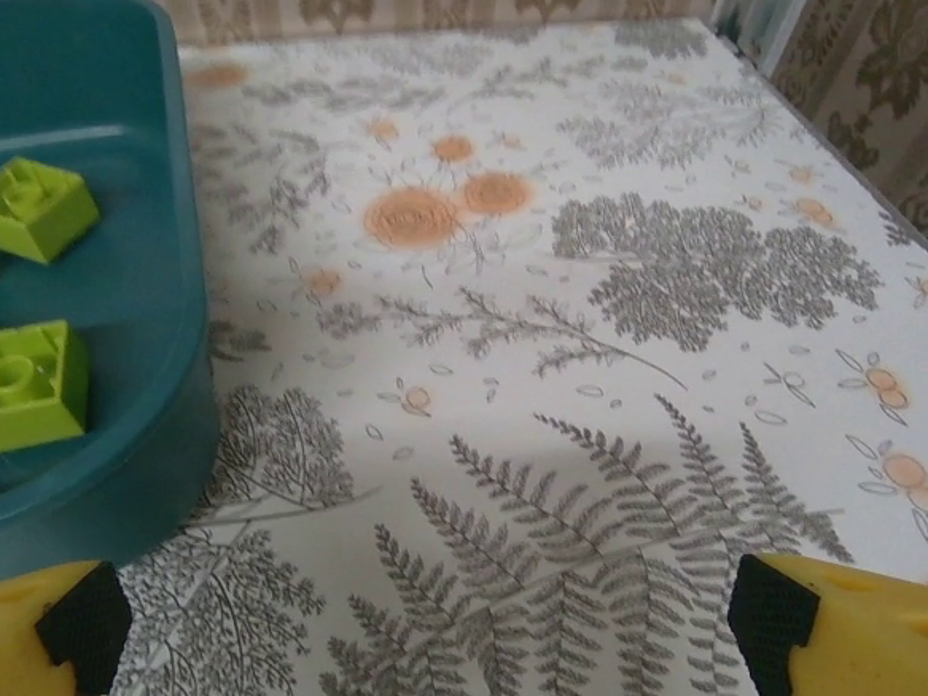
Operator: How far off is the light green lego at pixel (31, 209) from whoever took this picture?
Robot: 9.2 inches
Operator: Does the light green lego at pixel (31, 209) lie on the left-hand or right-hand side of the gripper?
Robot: left
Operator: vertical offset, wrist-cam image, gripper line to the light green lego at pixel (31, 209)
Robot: 0.9 inches up
